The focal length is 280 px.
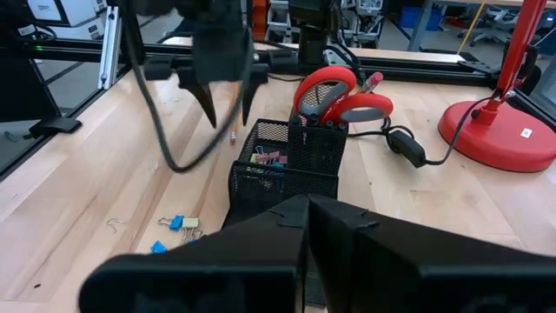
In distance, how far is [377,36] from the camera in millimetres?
2027

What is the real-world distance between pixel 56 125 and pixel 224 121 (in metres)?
0.23

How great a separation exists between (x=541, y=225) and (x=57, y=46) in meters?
0.85

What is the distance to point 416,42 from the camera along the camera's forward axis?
2.27 meters

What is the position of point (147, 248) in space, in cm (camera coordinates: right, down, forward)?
(-12.1, 8.3, 25.7)

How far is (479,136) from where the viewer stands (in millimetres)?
377

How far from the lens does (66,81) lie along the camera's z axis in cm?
221.2

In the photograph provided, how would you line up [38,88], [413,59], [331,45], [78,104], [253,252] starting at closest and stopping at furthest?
[253,252], [78,104], [331,45], [413,59], [38,88]

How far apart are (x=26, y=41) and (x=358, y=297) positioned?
774 mm

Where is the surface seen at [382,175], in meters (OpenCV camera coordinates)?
(0.129, 0.022, 0.348)

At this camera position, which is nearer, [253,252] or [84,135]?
[253,252]

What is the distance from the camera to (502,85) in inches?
13.94

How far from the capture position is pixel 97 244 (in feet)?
0.84

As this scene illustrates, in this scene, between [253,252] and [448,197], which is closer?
[253,252]

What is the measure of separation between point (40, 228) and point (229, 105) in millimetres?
286

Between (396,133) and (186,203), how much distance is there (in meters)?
0.28

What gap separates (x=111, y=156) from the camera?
35.1 cm

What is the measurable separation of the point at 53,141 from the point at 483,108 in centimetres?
59.1

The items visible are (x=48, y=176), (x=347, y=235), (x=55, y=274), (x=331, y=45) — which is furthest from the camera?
(x=331, y=45)

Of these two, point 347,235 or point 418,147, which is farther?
point 418,147

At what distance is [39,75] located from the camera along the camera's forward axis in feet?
5.24

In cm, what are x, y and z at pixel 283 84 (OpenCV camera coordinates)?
(0.9, -13.6, 52.5)

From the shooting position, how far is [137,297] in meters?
0.04
